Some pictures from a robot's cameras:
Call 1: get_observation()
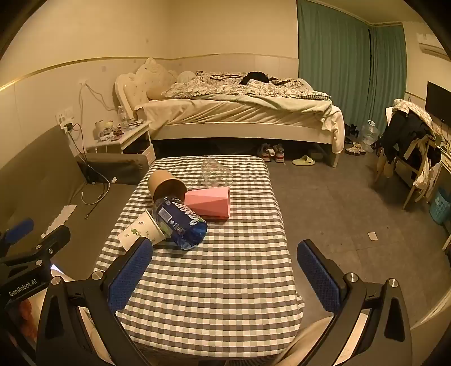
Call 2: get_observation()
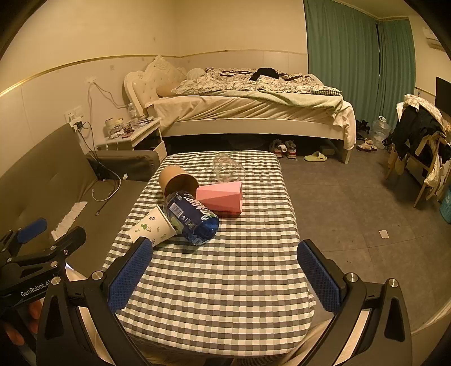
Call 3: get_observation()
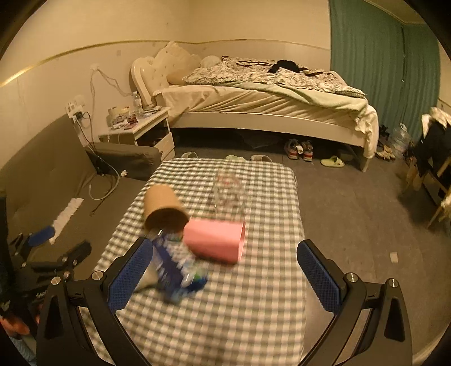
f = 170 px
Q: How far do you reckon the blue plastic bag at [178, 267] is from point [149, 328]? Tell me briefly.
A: I'd say 130 mm.
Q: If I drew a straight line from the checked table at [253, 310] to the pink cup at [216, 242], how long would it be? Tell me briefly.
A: Best guess: 123 mm.
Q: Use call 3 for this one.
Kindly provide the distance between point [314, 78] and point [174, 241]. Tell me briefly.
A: Around 1757 mm, point to point.
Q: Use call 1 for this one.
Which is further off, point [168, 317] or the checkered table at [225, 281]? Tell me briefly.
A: The checkered table at [225, 281] lies farther out.
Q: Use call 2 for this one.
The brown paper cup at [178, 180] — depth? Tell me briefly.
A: Somewhere near 375 mm.
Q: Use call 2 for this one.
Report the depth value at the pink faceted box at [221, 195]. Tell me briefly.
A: Its depth is about 351 mm.
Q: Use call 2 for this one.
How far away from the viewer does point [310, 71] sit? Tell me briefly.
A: That's 2094 mm.
